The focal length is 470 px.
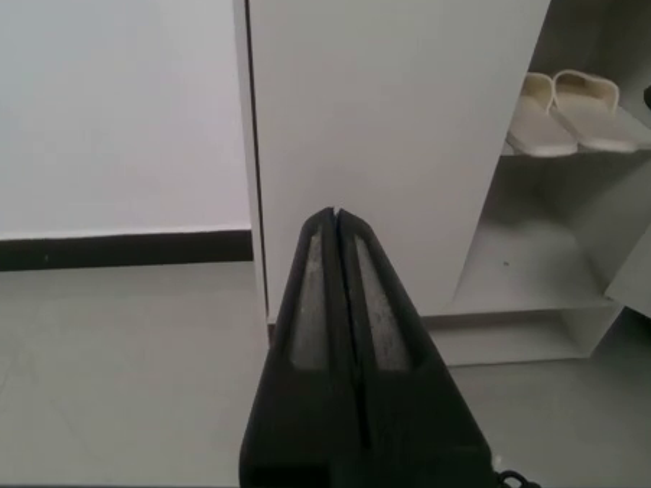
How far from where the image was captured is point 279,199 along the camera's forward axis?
0.462 m

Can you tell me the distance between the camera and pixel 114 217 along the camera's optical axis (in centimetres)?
77.7

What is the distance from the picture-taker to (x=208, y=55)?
0.627 metres

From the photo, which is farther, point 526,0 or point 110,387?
point 110,387

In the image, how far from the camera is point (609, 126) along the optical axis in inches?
22.22

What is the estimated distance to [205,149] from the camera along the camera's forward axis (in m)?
0.717

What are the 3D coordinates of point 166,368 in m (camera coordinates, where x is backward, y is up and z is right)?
(-0.703, -0.189, -0.242)

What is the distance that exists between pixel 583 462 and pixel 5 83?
3.048 ft

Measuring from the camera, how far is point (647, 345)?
0.783 metres

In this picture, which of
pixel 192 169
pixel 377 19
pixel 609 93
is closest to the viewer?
pixel 377 19

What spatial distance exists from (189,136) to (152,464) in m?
0.461

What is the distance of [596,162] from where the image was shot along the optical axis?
682 mm

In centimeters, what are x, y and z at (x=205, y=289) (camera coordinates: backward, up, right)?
(-80.6, -7.8, -20.8)

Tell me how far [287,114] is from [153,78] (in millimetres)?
332

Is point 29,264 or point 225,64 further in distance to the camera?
point 29,264

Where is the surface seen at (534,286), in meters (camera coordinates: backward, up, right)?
(-0.677, -0.059, 0.289)

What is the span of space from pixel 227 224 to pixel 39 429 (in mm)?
412

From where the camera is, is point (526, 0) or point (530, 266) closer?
point (526, 0)

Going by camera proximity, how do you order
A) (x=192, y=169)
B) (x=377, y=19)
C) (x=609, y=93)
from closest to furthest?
(x=377, y=19) < (x=609, y=93) < (x=192, y=169)

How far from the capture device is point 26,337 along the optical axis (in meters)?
0.729

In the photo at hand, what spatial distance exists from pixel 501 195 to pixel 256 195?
1.667 feet

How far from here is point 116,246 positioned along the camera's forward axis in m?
0.803

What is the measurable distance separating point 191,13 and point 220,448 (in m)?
0.567
